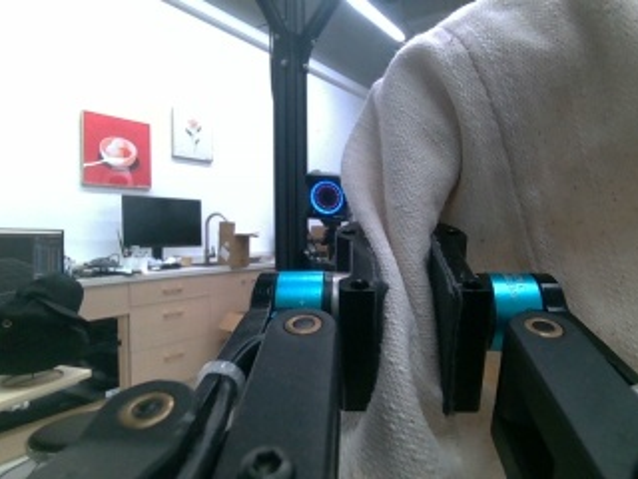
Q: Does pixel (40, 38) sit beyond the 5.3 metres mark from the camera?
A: No
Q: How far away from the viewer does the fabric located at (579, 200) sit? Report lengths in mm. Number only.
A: 122
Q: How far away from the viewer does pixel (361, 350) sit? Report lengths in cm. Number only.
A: 8.4
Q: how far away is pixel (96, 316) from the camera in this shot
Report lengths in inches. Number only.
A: 98.6
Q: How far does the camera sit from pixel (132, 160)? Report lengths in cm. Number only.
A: 322.3
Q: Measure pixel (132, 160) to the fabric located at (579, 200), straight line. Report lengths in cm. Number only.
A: 345.4
